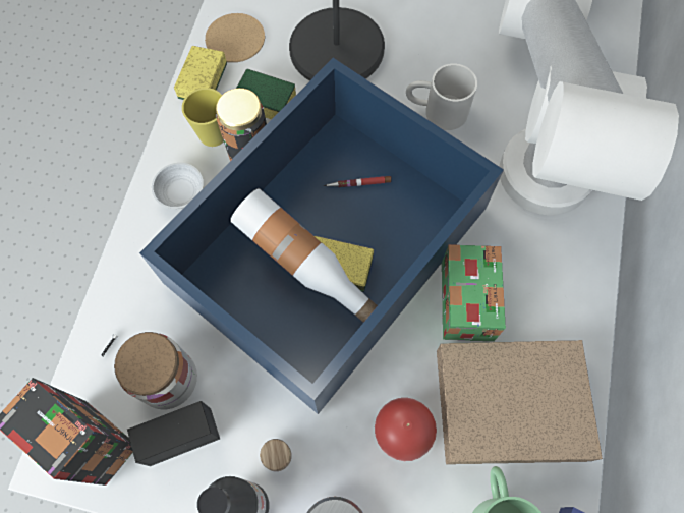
Subtracting the depth of the jar seen at x=155, y=371 from that of the mug seen at x=450, y=87 gives 25.5 cm.
The front-to-back separation from pixel x=274, y=371 back to the pen seen at x=360, y=181 is 17.2 cm.
Relative to the camera, the coaster seen at x=235, y=37 sits at a depth of 111.3 cm.
From the lens, pixel x=239, y=128 is about 90.1 cm away.
Seen from the camera, pixel x=250, y=14 lies at a depth of 113.6 cm.
